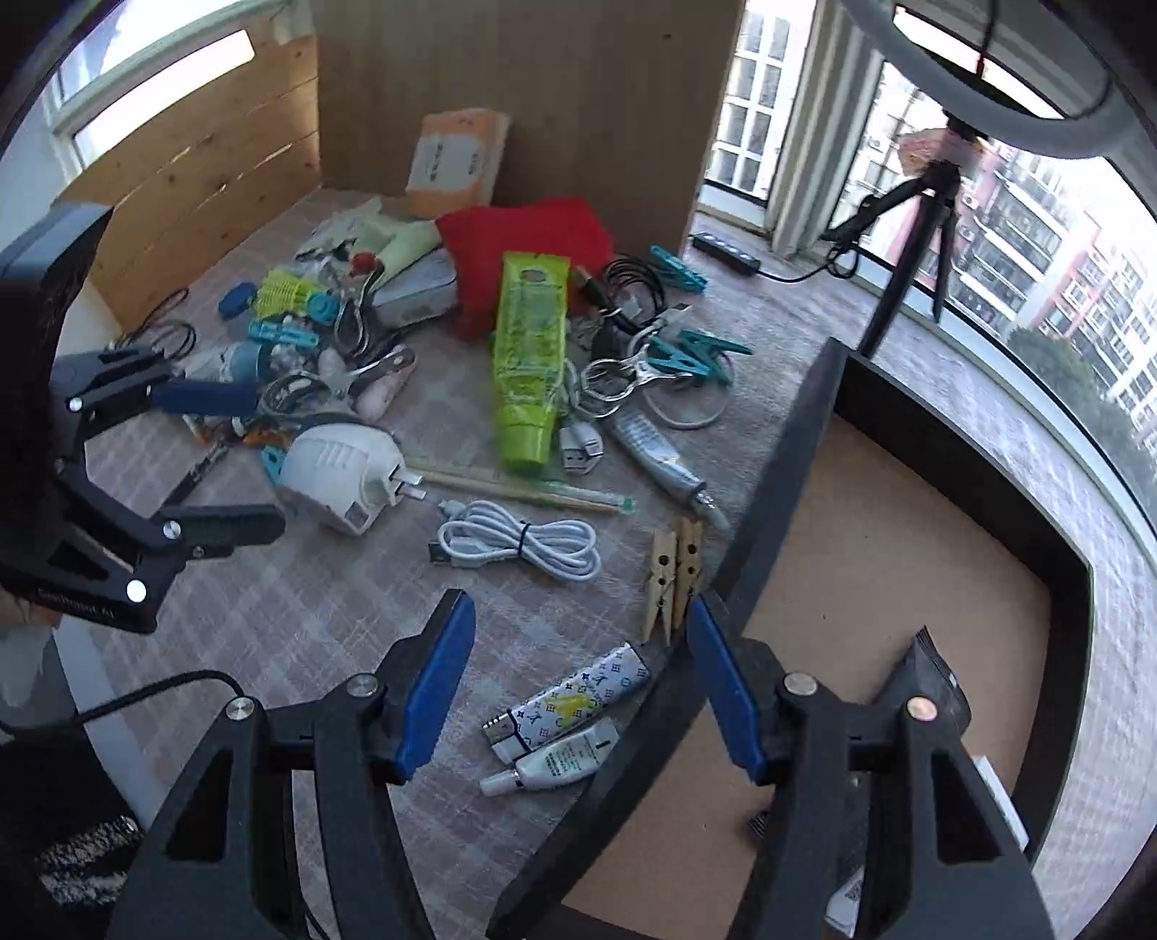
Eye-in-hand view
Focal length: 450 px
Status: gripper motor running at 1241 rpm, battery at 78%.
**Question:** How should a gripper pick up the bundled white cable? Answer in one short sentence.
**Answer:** Grip it around the middle where it is tied so the loops stay together.

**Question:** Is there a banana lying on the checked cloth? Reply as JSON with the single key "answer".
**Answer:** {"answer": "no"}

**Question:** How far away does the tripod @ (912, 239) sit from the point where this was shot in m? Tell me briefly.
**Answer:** Maybe 0.222 metres.

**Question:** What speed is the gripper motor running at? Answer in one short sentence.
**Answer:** The gripper motor is running at 1241 rpm.

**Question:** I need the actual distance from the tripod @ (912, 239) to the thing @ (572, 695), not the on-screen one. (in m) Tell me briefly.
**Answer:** It's about 0.373 metres.

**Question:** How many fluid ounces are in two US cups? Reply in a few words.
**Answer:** 16 fluid ounces

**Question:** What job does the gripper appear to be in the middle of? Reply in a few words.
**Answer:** Sorting clutter into a tray

